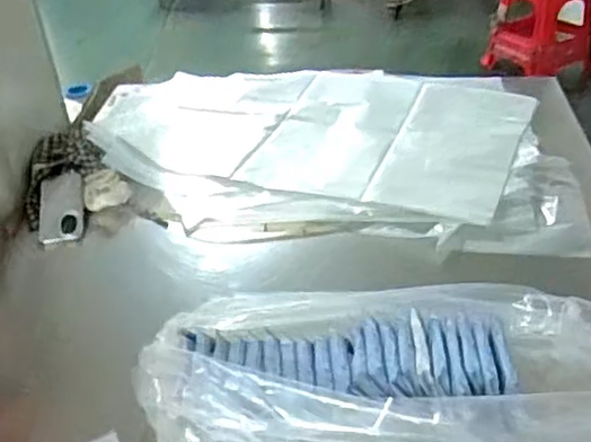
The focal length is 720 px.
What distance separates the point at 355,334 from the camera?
3.160 ft

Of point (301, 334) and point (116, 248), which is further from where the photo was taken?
point (116, 248)

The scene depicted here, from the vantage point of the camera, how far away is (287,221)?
1340mm

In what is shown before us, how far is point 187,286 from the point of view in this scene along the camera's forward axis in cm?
126.6

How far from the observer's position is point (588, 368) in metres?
0.938

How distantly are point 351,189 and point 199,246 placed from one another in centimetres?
31.0

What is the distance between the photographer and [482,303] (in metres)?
0.985

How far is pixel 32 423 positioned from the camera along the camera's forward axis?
3.710 feet

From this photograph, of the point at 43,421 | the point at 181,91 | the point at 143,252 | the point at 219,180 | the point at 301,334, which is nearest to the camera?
the point at 301,334

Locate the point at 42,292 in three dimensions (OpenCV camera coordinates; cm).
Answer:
(-44.5, 12.6, 128.4)

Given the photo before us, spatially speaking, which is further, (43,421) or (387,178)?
(387,178)

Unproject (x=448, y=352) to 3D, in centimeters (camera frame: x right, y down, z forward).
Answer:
(19.5, 16.8, 91.4)

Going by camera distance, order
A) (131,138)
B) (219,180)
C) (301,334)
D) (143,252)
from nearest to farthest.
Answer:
(301,334) → (143,252) → (219,180) → (131,138)

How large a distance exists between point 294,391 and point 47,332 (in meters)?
0.561

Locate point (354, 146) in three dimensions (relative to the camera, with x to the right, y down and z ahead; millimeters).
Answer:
(128, -161, 1553)

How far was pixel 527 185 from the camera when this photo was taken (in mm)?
1352

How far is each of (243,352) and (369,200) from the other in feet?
1.599

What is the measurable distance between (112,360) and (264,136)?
64.0 cm

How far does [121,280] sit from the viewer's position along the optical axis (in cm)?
128.4

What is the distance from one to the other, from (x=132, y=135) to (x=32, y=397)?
66.7 centimetres

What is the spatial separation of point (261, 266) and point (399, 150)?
0.429 meters

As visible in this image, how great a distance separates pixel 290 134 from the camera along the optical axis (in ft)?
5.333

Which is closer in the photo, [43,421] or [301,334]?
[301,334]
